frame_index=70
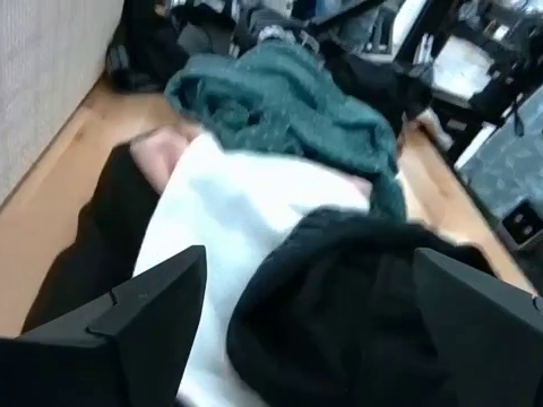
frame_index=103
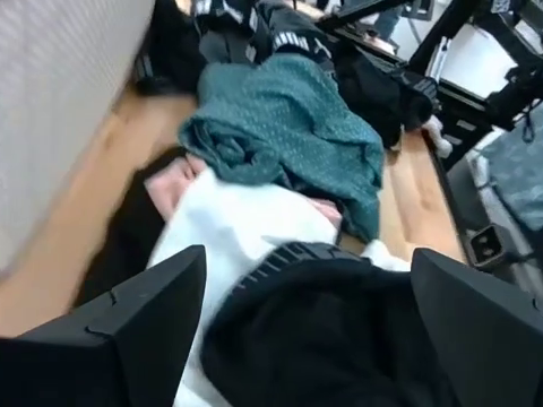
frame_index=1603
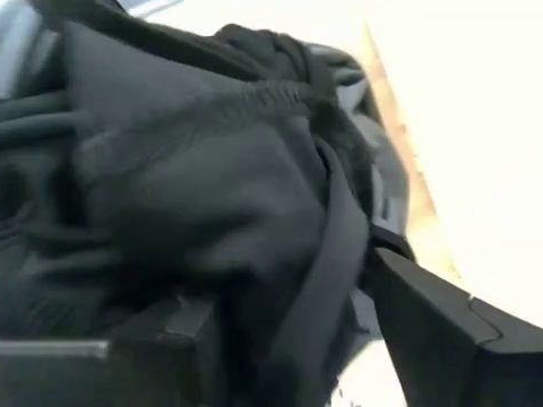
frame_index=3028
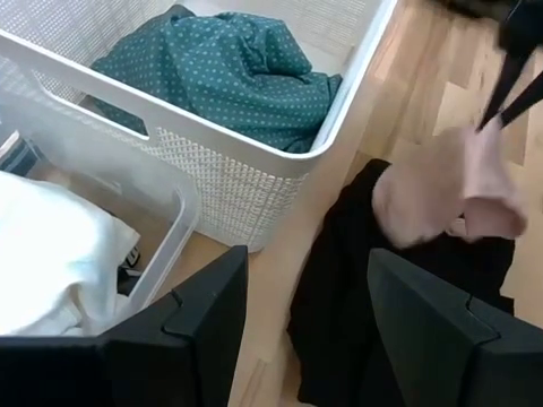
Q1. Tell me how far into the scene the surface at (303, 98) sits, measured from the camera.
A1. 0.372 meters

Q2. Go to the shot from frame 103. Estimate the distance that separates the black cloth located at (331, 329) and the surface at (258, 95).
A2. 0.234 meters

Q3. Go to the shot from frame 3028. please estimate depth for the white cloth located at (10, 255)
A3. 0.217 meters

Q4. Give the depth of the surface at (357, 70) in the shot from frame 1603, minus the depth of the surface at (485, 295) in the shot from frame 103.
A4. 0.108 meters

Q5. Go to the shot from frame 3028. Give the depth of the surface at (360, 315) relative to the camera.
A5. 0.342 meters

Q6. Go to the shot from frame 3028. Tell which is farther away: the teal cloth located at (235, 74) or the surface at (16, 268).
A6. The teal cloth located at (235, 74)

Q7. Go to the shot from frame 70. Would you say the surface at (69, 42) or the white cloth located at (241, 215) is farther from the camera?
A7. The surface at (69, 42)

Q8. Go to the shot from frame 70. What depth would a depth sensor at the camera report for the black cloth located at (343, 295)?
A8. 0.181 meters

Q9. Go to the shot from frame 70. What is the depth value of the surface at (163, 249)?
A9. 0.159 meters

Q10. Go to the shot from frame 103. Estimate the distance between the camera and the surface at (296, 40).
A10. 0.504 meters

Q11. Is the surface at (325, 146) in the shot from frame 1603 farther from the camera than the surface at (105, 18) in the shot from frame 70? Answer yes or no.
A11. No

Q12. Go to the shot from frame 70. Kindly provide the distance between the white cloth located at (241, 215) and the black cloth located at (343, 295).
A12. 0.067 meters

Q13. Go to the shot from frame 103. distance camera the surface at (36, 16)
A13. 0.165 meters

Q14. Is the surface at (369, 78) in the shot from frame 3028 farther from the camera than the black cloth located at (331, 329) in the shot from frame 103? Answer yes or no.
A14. Yes

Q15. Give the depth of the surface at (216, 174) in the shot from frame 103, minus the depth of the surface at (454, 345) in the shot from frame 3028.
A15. 0.228 meters

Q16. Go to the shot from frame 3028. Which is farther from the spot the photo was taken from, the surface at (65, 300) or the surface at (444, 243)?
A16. The surface at (444, 243)

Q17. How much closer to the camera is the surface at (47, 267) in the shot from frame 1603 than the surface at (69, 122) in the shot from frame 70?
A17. 0.223 meters

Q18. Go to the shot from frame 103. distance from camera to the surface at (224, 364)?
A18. 0.237 meters

